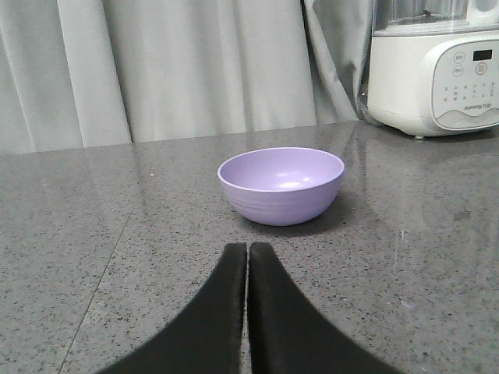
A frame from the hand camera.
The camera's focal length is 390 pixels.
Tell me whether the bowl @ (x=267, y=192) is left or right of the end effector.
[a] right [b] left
a

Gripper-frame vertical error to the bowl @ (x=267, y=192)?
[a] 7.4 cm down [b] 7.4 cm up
a

